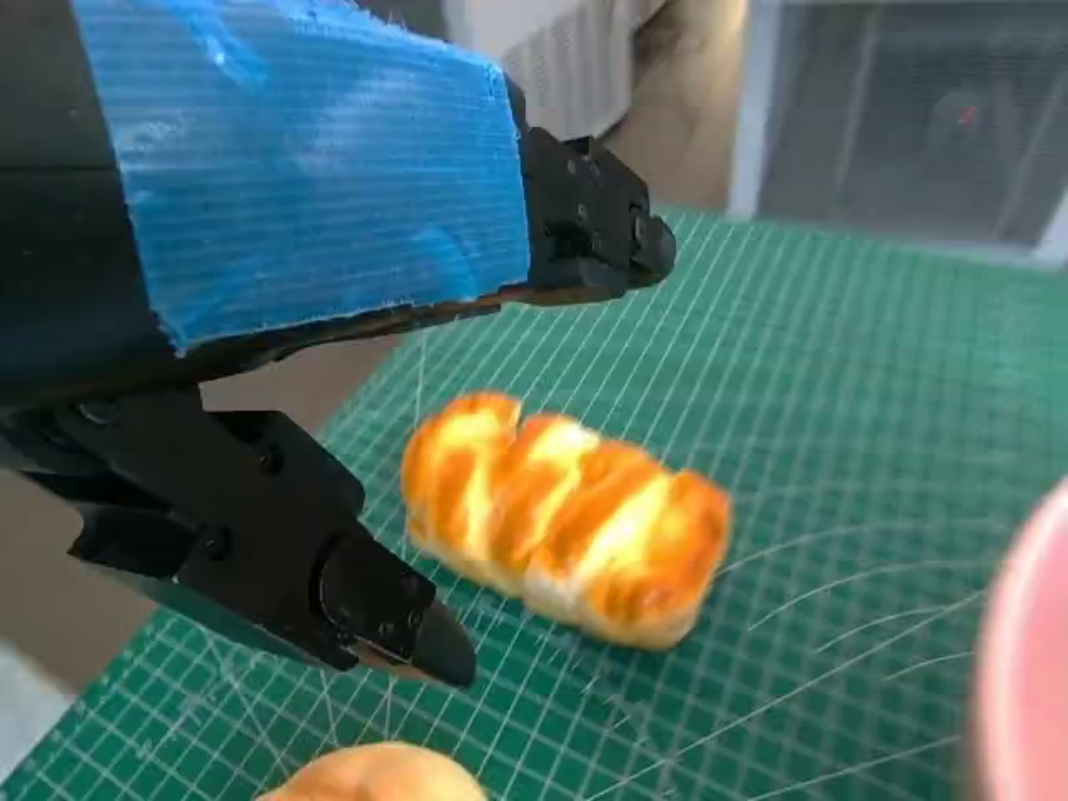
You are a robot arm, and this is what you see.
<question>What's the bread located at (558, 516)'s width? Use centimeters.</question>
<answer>Roughly 5.9 centimeters.</answer>
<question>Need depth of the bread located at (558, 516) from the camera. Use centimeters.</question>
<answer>Roughly 20.0 centimeters.</answer>
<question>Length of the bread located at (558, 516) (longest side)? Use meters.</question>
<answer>Roughly 0.109 meters.</answer>
